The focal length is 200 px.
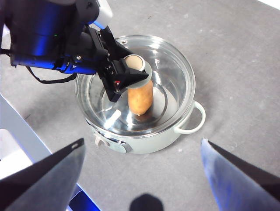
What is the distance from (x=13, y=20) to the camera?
0.730ft

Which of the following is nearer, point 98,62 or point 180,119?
point 98,62

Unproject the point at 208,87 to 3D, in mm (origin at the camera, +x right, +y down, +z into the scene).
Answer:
(176, -48, 538)

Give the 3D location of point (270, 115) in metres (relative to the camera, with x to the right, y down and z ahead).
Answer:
(0.313, 0.025, 0.490)

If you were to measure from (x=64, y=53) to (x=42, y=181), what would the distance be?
0.234 meters

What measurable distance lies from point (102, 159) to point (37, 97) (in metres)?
0.274

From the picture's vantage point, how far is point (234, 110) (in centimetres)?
50.3

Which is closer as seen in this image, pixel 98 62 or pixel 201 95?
pixel 98 62

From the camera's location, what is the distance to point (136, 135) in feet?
1.178

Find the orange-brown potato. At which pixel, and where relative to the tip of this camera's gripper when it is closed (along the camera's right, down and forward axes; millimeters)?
[141,100], offset (-5, -36, 292)

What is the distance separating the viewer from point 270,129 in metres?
0.475

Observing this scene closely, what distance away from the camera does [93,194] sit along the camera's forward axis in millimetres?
447

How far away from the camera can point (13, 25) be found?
22.6 centimetres

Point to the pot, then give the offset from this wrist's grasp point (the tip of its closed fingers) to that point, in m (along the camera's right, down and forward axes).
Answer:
(144, 142), offset (0.002, 0.046, 0.243)

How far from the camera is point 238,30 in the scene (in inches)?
24.11

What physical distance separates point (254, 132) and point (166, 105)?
0.722 feet

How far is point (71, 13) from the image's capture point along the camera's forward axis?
24.3 centimetres

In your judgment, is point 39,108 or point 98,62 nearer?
point 98,62

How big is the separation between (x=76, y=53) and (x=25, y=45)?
65mm
